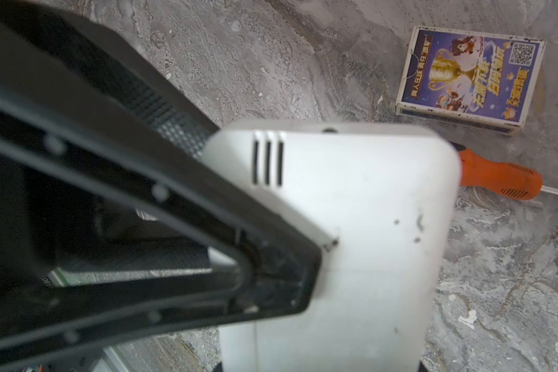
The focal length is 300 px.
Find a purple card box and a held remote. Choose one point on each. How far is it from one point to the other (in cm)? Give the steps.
Purple card box: at (470, 78), depth ~ 21.6 cm
Held remote: at (335, 247), depth ~ 6.3 cm
Offset in the image plane ~ 14.7 cm
Depth offset = 21.6 - 6.3 = 15.3 cm
Distance = sqrt(offset in the image plane**2 + depth offset**2) = sqrt(14.7**2 + 15.3**2) = 21.2 cm
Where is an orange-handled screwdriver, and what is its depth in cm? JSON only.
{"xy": [501, 180], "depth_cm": 20.7}
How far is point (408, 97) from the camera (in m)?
0.227
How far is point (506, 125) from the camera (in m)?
0.211
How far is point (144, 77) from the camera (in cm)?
7.2
